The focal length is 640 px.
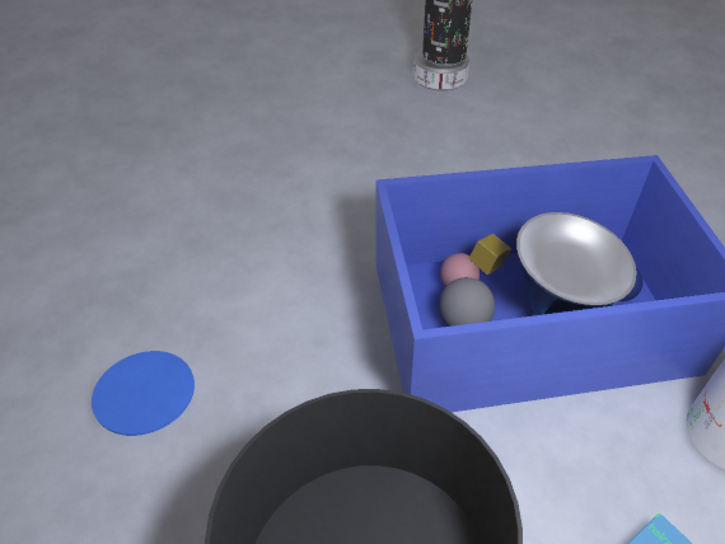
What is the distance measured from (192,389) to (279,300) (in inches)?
5.22

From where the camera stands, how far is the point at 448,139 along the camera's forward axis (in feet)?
2.896

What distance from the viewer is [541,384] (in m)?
0.571

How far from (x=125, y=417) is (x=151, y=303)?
0.140m

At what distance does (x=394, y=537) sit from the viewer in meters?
0.501

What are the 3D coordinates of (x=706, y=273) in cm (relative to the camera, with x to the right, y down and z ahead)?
(32.3, 0.1, 57.6)

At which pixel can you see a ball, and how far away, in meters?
(458, 268), 0.652 meters

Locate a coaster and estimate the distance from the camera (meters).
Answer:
[143,393], 0.602 meters

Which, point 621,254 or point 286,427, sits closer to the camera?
point 286,427

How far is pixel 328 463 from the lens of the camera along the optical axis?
0.529 m

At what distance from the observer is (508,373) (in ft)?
1.798

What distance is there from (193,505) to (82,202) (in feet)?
1.416

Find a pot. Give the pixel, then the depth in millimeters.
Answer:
(364, 542), 499 millimeters

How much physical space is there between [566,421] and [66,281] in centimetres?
53.8

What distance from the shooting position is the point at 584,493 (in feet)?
1.721

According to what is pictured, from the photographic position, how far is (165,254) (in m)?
0.733

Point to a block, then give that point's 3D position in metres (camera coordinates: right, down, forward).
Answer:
[490, 253], at (0.129, -0.019, 0.635)

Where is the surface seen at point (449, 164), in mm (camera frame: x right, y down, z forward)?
(116, -142, 843)

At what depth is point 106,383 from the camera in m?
0.611
